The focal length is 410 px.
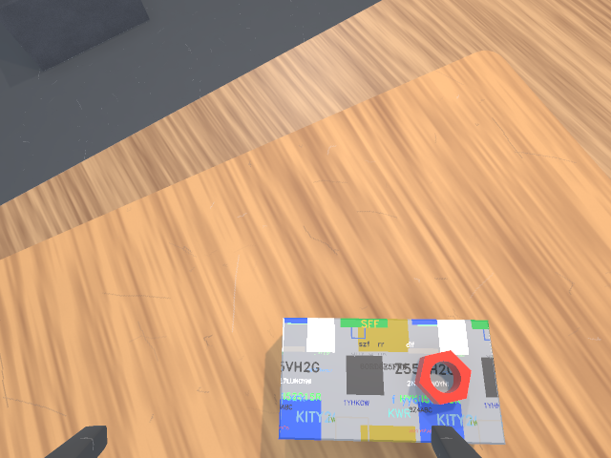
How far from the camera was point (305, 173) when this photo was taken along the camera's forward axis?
0.256m

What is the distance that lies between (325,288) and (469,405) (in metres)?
0.090

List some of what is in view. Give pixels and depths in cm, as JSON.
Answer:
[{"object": "nut", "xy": [457, 374], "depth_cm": 17.3}, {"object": "box", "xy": [379, 380], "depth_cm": 18.0}]

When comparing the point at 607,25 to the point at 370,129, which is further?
the point at 607,25

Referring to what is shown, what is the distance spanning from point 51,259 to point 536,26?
0.357m

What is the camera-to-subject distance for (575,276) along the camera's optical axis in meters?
0.226

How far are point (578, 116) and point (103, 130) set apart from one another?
109.0cm

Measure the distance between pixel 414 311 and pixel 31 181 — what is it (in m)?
1.107

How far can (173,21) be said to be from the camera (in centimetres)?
120.9

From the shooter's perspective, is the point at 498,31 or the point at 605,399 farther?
the point at 498,31

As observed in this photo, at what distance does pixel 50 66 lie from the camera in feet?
3.781

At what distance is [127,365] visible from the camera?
0.715ft

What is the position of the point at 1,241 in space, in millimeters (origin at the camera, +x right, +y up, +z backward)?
(-183, -8, -248)

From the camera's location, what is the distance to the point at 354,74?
28.4 cm

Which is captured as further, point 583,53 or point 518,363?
point 583,53

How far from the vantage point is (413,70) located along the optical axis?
0.932ft

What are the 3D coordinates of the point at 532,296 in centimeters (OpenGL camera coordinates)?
(12.3, -3.6, -22.3)

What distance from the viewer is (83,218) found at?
0.252 m
